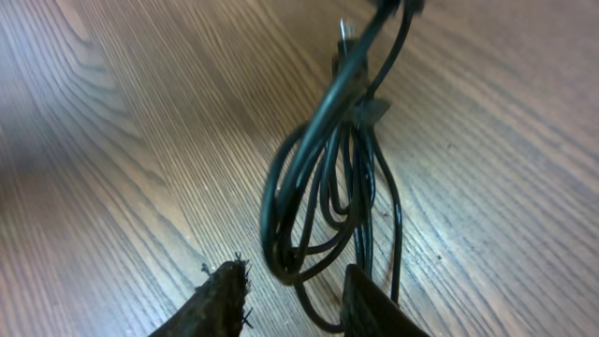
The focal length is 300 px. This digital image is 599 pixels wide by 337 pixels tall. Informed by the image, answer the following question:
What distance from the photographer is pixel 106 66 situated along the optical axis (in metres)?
0.301

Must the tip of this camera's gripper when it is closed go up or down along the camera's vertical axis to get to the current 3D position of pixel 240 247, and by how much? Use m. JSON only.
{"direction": "down", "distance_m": 0.028}

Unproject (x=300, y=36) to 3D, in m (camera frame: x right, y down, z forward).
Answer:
(0.003, -0.116, 0.271)

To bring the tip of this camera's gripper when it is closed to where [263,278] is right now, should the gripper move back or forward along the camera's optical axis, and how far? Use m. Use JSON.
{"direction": "forward", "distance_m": 0.134}

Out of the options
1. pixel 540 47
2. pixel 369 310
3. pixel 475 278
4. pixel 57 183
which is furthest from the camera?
pixel 57 183

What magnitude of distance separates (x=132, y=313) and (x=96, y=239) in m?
0.071

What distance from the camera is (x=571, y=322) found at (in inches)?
7.53

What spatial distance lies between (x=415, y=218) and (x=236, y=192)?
5.47 inches

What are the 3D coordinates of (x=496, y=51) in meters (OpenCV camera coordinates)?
(0.158, -0.091, 0.239)

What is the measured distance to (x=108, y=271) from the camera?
0.251 meters

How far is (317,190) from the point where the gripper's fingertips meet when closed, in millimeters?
140

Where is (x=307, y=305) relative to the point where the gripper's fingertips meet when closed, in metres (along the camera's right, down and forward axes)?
(0.008, 0.065, 0.124)

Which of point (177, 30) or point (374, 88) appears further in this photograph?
point (177, 30)

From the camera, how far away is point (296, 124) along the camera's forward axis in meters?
0.253

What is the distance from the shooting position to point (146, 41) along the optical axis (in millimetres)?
300

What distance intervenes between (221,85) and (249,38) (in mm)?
52

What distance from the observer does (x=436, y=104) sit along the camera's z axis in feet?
0.778

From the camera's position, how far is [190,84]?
279mm

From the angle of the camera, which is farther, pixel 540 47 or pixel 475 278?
pixel 540 47

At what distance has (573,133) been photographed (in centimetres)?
21.6

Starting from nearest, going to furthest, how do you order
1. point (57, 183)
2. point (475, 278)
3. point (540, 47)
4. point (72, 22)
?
point (475, 278) → point (540, 47) → point (57, 183) → point (72, 22)

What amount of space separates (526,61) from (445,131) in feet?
0.279

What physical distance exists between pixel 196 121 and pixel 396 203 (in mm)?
182

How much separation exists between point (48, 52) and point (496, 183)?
440mm

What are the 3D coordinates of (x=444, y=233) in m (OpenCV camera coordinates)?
(0.104, 0.047, 0.215)

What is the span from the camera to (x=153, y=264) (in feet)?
0.806

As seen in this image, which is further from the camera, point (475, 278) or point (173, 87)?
point (173, 87)
